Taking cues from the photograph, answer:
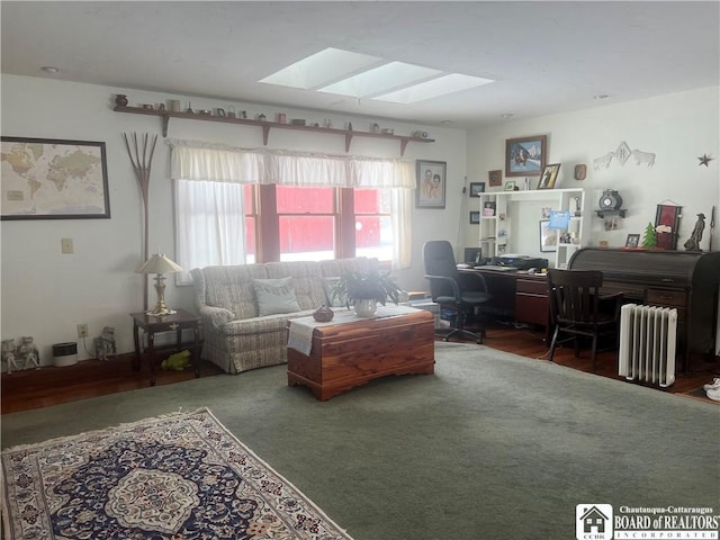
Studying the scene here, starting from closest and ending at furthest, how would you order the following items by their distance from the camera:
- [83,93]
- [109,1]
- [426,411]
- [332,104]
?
[109,1], [426,411], [83,93], [332,104]

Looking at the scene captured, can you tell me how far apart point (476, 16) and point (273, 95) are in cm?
241

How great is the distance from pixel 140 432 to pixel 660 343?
12.5 feet

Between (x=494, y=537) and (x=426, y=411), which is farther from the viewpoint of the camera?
(x=426, y=411)

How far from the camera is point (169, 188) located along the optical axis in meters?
4.84

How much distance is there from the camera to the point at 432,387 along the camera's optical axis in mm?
4035

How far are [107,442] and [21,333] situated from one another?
1807 millimetres

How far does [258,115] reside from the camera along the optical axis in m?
5.26

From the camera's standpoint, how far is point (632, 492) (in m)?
2.50

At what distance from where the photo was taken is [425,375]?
4.32m

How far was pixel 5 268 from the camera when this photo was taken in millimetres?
4168

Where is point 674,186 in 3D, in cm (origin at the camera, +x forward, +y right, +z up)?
(491, 295, 79)

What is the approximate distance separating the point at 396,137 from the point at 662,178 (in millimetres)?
2806

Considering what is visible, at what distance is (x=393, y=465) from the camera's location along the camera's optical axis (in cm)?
279

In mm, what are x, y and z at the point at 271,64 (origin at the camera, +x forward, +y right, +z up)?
(3893, -657, 1527)

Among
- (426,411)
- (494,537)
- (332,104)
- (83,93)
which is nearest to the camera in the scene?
(494,537)

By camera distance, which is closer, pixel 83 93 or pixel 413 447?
pixel 413 447

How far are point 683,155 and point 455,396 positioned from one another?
319 cm

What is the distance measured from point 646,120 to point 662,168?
49cm

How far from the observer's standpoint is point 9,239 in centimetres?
417

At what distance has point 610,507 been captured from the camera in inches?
93.3

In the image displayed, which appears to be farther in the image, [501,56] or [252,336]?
[252,336]

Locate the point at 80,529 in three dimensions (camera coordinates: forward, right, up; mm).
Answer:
(2242, -1198, -1111)
